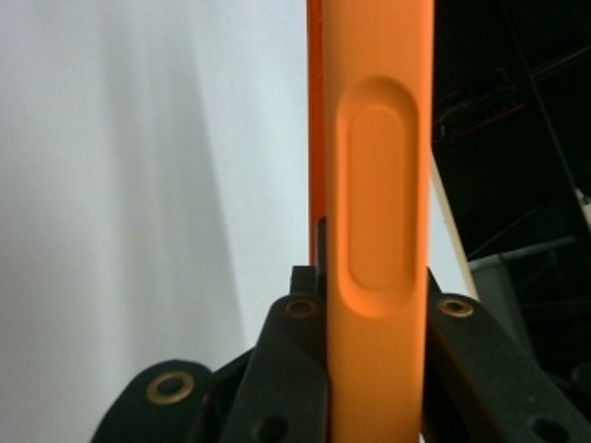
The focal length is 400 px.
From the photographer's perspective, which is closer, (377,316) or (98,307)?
(377,316)

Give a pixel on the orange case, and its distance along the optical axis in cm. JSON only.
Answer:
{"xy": [375, 211], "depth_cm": 5.0}

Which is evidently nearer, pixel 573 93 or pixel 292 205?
pixel 292 205

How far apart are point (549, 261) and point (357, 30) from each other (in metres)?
1.846

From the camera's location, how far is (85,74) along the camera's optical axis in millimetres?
175

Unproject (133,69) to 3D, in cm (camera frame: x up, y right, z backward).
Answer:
(7.3, -7.6, -19.5)

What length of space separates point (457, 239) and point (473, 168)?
1.448 m

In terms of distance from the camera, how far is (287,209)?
0.246 m

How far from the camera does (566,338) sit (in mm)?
1511

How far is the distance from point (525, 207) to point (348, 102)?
1.849 metres

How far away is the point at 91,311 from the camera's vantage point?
14.5cm

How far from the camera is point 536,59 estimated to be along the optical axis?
1701 mm

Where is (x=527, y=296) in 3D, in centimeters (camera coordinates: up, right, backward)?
(-31.4, 97.4, -161.8)

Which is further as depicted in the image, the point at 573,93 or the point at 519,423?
the point at 573,93

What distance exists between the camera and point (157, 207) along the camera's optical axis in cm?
17.9

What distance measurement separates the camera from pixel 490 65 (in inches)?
58.15

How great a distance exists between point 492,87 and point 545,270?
34.98 inches

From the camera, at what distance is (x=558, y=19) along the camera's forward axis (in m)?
1.326
